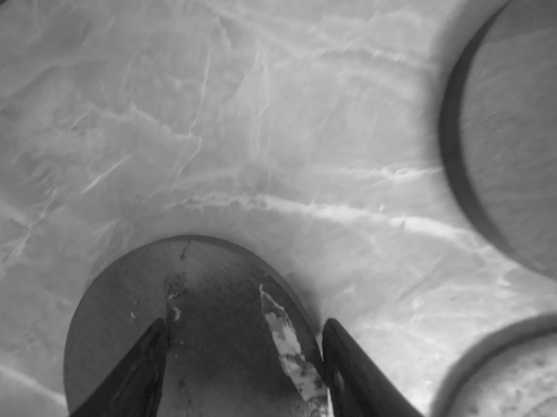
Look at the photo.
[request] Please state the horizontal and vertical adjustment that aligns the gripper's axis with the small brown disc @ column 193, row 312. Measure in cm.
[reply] 1.9 centimeters to the left and 1.0 centimeters up in the gripper's own frame.
